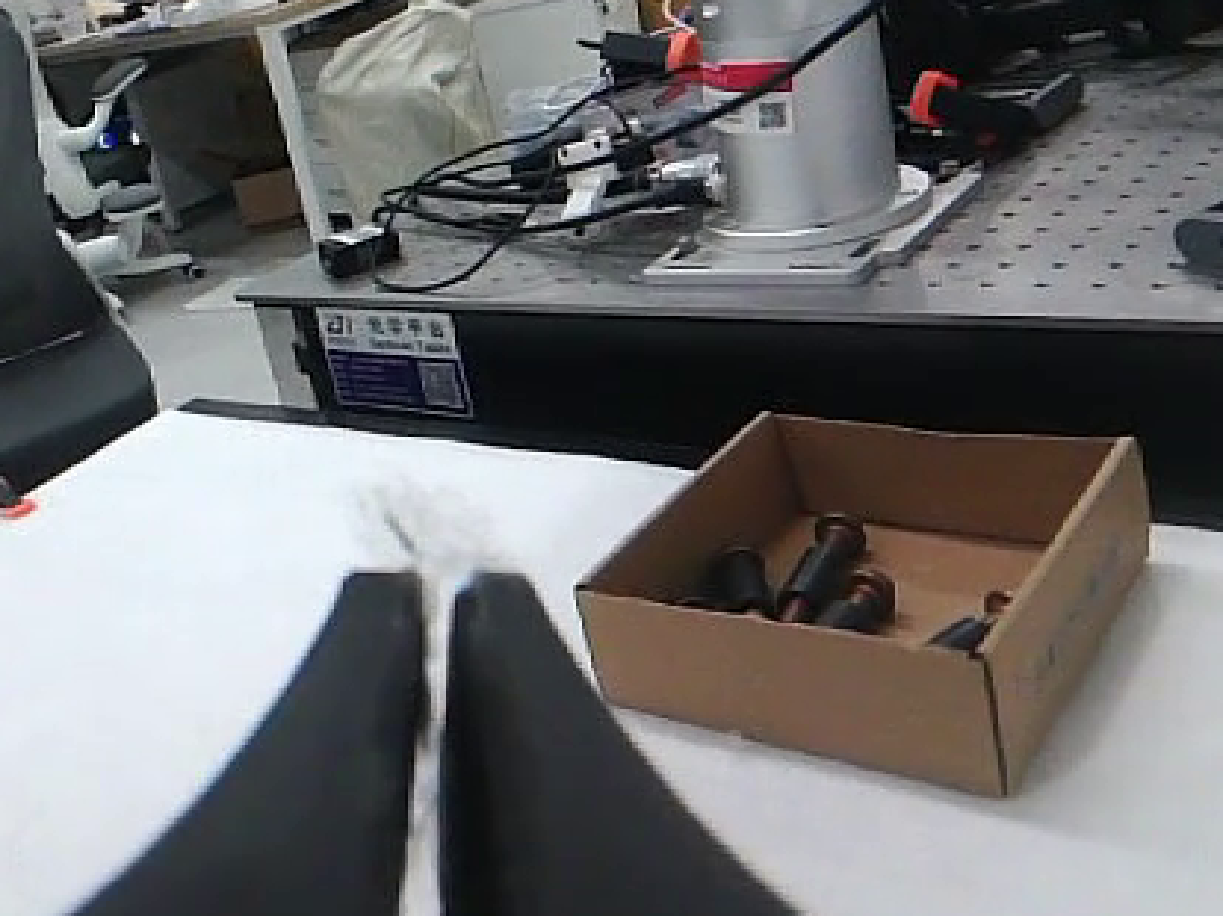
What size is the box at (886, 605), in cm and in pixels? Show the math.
Actual size ≈ 17.9 cm
Edges: (583, 584), (1108, 621)
Size in the image = √((1108 − 583)² + (621 − 584)²) = 526 px
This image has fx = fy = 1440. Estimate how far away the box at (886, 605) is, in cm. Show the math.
Depth = focal length × actual size ÷ size in the image = 1440 × 17.9 ÷ 526 = 49.0 cm
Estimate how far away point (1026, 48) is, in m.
1.05
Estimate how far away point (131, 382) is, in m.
2.07
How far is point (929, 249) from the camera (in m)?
0.74
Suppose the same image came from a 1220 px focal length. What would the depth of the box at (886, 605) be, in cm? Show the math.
Depth = focal length × actual size ÷ size in the image = 1220 × 17.9 ÷ 526 = 41.5 cm
